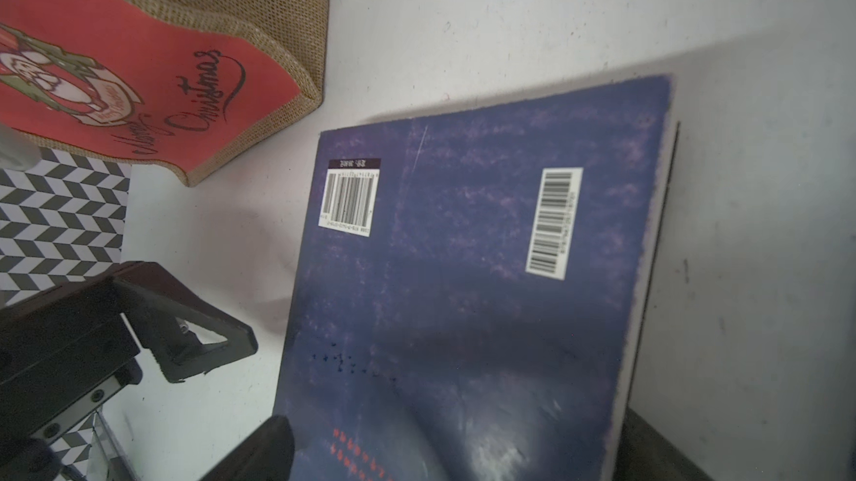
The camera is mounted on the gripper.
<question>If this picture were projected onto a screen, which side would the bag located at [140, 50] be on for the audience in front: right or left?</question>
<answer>Left.</answer>
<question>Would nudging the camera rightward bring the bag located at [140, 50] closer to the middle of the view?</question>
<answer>No.</answer>
